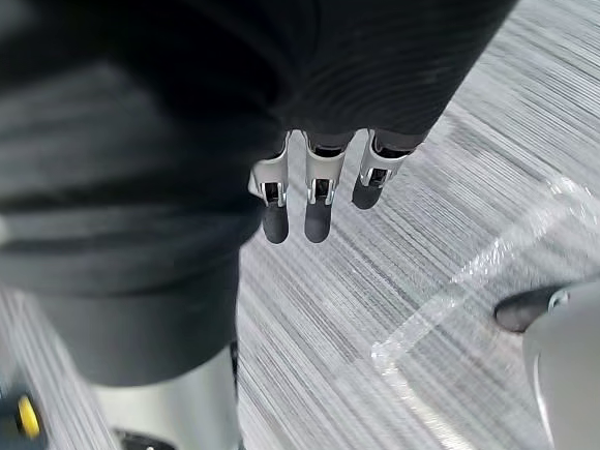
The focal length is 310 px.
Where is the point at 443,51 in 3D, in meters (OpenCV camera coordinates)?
(0.030, -0.036, 0.068)

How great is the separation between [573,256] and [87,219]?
1.954ft

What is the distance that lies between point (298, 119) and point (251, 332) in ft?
2.24

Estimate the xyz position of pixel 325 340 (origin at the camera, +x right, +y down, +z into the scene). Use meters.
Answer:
(0.049, 0.229, 0.607)

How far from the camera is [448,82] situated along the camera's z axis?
0.259ft

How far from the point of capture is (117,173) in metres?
0.04

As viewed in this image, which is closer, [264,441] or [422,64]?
[422,64]

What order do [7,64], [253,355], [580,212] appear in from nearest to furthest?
1. [7,64]
2. [580,212]
3. [253,355]

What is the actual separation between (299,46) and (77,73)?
0.117 feet

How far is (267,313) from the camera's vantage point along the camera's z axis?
26.81 inches

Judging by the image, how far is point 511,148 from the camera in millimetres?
512

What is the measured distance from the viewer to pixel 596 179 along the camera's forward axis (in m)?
0.46

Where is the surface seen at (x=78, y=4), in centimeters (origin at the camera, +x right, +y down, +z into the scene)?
(-2.4, -2.3, 3.4)

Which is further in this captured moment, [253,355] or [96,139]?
[253,355]

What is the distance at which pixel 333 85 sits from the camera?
2.84 inches

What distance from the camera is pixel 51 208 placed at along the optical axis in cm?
4.5

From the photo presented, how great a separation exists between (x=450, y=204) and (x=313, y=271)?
0.28 meters

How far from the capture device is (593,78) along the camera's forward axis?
48.0 centimetres

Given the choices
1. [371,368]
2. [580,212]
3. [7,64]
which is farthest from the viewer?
[371,368]

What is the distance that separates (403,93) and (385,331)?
0.54 metres

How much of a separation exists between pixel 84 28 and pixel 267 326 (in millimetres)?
689

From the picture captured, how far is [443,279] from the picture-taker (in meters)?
0.53
